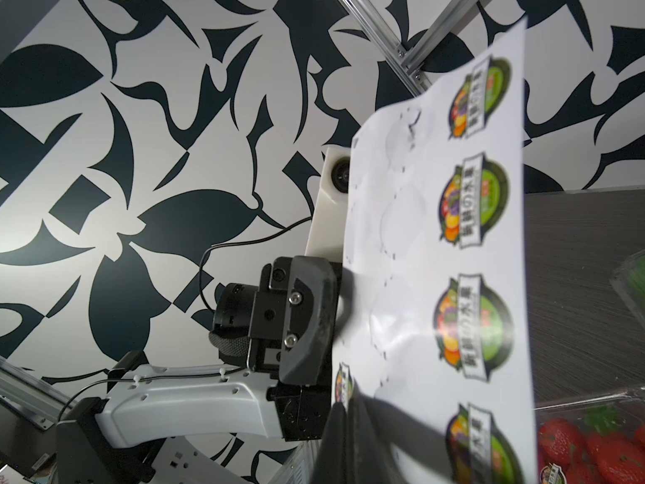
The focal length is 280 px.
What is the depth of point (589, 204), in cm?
51.8
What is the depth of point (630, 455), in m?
0.240
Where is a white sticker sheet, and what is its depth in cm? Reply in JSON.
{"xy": [431, 335], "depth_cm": 7.6}
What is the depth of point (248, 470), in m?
0.713
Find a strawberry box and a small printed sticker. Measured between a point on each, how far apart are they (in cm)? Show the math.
Strawberry box: at (623, 448), depth ≈ 24.7 cm
Small printed sticker: at (473, 326), depth ≈ 6.7 cm
Difference across the image ≈ 25.6 cm
Depth difference = 24.7 - 6.7 = 18.0 cm
Total distance = sqrt(difference across the image^2 + depth difference^2) = sqrt(25.6^2 + 18.0^2) = 31.3 cm
